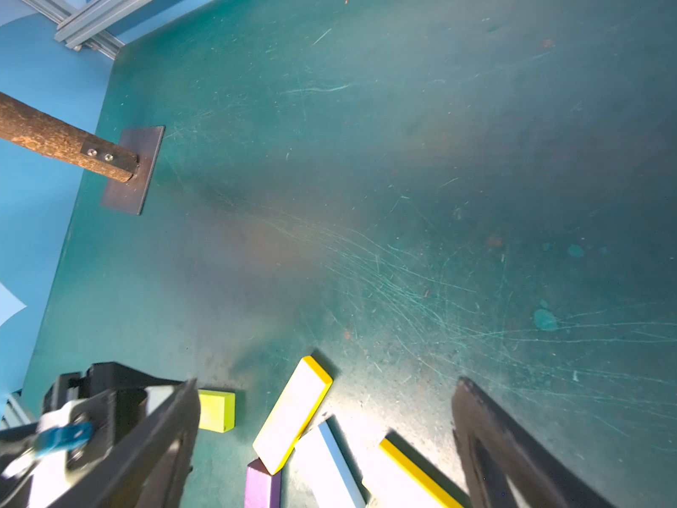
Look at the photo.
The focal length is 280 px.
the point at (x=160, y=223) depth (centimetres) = 40.5
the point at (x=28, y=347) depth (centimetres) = 53.2
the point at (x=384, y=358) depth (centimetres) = 23.6
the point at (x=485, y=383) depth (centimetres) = 20.5
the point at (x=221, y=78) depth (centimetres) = 40.1
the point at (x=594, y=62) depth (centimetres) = 20.8
